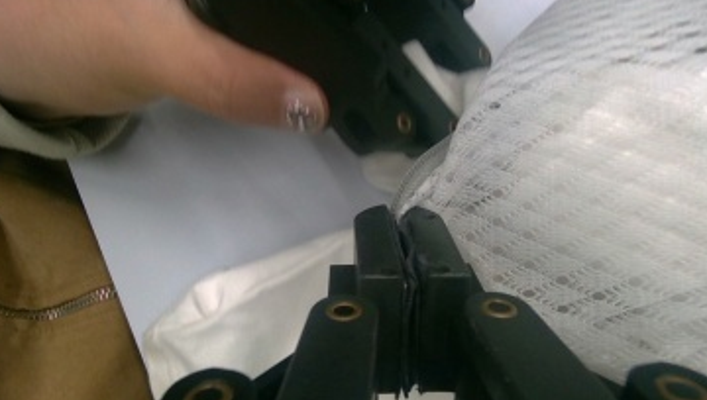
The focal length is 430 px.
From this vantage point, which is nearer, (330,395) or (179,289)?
(330,395)

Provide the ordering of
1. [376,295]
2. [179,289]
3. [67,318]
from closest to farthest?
[376,295]
[179,289]
[67,318]

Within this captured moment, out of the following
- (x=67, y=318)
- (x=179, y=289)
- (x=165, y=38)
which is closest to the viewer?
(x=165, y=38)

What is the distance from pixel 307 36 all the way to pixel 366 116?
25 mm

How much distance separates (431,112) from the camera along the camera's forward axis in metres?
0.12

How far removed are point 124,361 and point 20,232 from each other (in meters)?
0.09

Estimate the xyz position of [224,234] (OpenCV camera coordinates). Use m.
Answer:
(-0.059, 0.016, 0.198)

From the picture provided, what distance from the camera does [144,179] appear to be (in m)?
0.21

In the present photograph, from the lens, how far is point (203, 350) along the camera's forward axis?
179mm

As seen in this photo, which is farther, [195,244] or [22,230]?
[22,230]

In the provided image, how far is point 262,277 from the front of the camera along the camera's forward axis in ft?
0.62

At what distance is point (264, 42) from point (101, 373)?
0.614 feet

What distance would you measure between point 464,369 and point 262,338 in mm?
125

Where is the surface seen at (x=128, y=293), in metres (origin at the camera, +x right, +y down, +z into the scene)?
(-0.101, 0.042, 0.190)

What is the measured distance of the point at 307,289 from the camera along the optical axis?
0.18 m

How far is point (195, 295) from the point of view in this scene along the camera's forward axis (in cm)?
18.8

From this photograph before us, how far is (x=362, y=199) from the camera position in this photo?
0.646 feet

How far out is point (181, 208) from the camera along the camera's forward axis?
0.669 feet

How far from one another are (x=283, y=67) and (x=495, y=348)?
85 millimetres

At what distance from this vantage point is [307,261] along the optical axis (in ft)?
0.62

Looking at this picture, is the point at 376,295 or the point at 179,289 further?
the point at 179,289

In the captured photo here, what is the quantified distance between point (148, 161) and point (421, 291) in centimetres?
18.1

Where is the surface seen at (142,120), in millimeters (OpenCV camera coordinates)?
(-110, -41, 223)
